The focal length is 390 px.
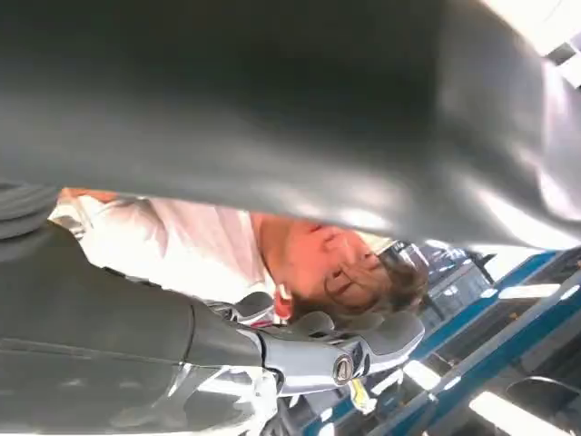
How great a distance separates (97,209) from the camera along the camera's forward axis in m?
0.57

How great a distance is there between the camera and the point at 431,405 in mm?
3395

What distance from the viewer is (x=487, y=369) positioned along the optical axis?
137.22 inches

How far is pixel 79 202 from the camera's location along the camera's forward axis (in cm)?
53.5

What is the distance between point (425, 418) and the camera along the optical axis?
3.39 m

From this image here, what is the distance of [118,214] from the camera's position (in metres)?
0.58
